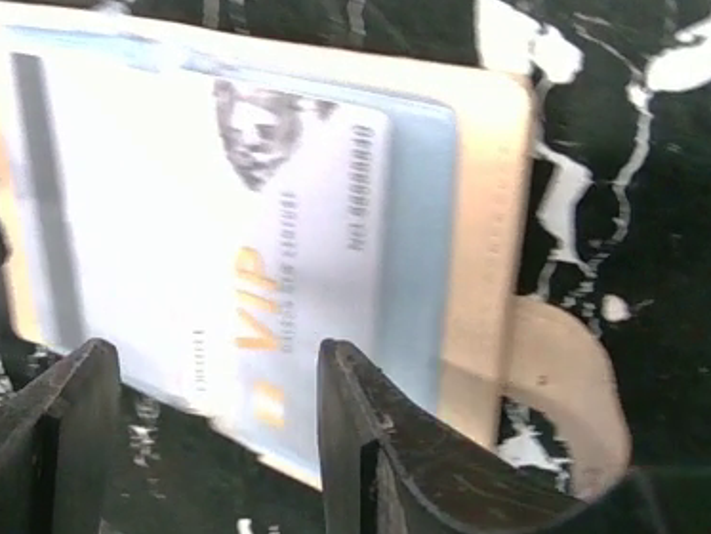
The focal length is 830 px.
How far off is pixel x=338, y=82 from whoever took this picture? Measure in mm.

151 mm

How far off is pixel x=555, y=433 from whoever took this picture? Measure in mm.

161 mm

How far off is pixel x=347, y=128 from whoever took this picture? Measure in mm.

153 mm

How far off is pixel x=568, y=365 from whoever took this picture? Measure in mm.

153 mm

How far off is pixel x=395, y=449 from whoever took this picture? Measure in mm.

92 mm

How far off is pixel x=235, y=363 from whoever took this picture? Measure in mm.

195 mm

